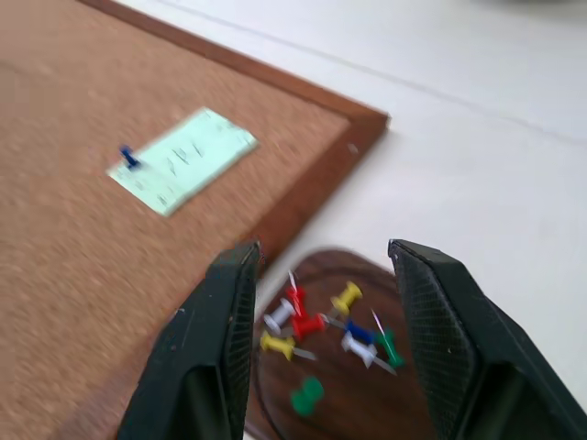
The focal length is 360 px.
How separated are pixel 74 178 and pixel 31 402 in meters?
0.117

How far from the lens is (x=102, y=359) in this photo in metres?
0.143

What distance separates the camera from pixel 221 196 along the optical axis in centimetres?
19.5

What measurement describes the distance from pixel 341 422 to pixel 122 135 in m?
0.199

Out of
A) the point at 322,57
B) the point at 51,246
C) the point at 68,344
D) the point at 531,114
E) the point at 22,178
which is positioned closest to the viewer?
the point at 68,344

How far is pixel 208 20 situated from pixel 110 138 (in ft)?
0.572

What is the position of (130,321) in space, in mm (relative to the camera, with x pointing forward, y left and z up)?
(153, 68, -43)

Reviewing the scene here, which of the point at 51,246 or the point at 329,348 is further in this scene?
the point at 51,246

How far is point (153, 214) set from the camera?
7.39 inches

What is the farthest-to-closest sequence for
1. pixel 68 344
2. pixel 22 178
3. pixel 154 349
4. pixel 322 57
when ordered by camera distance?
pixel 322 57 > pixel 22 178 > pixel 68 344 > pixel 154 349

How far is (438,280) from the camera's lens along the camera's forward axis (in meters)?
0.074

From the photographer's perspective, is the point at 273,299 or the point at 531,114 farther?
the point at 531,114

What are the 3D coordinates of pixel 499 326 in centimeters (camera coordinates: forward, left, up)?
(6.4, -3.7, -1.9)

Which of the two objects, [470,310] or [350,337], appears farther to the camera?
[350,337]

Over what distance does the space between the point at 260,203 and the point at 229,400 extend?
134 millimetres

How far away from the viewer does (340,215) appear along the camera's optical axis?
0.198 m

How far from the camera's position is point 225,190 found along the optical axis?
19.8 centimetres

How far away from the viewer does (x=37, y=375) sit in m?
0.140

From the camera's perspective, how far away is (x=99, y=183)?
0.200m

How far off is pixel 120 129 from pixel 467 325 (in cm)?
22.7

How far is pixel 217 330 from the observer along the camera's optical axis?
64 mm

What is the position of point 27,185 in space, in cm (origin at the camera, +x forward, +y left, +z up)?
(19.8, 14.6, 1.9)
